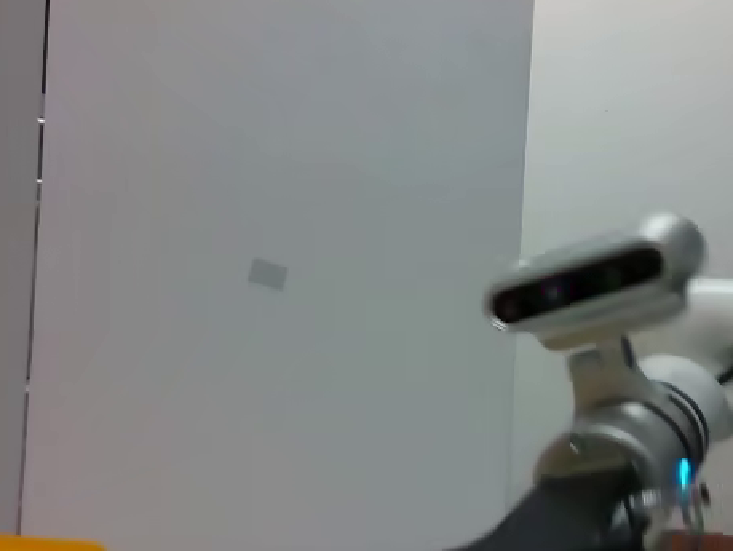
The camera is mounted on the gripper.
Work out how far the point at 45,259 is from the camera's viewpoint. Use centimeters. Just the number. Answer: 82.0
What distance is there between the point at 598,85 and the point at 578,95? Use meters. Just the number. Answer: 0.050
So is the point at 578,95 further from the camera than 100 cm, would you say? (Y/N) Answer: Y
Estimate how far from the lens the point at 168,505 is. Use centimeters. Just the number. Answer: 79.7
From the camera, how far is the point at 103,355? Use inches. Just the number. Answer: 31.9
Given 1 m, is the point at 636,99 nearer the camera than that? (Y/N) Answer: N
